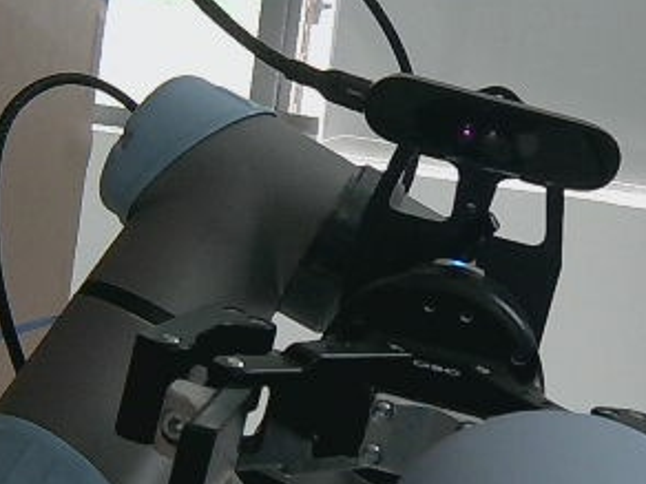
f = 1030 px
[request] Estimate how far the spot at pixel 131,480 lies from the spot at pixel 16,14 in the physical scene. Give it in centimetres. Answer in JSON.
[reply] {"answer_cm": 71.5}
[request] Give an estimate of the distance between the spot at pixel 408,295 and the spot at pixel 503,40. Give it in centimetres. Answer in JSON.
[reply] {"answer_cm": 215.0}
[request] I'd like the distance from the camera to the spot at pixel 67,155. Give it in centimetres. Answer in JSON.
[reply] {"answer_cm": 124.9}
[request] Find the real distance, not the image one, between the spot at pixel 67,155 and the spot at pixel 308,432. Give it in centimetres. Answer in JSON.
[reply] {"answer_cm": 105.1}
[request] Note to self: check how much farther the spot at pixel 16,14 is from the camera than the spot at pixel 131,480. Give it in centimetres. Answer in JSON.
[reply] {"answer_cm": 60.9}
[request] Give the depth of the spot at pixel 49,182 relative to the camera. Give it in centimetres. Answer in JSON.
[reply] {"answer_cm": 119.9}
